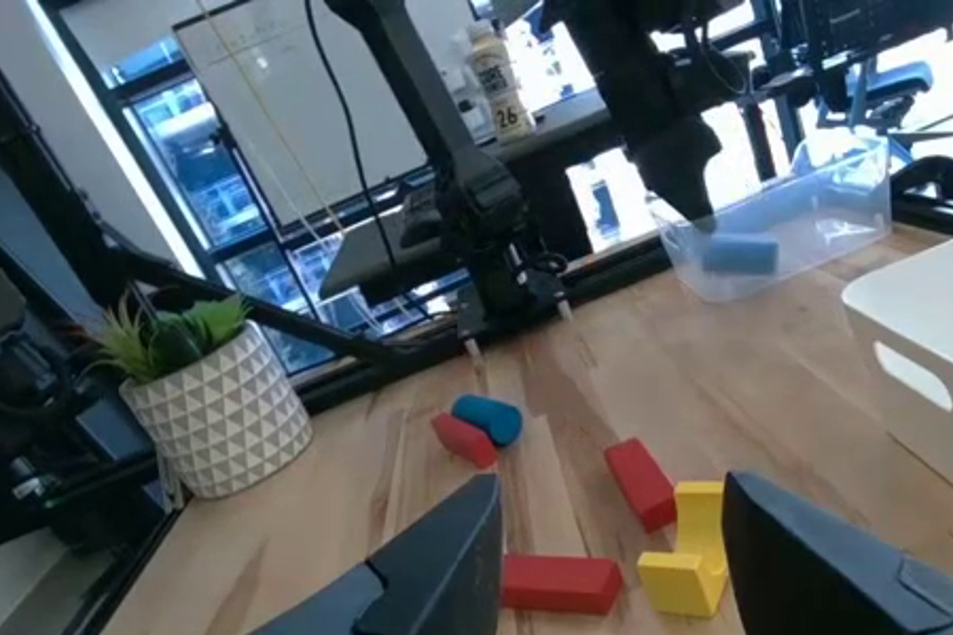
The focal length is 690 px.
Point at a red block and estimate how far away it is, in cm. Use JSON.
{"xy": [549, 583], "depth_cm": 34.7}
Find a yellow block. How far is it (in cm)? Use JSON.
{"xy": [685, 574], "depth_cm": 30.0}
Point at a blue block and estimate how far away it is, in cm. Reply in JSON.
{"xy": [483, 411], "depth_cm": 52.8}
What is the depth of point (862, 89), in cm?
342.6
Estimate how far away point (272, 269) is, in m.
3.505
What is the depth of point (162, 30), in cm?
310.0
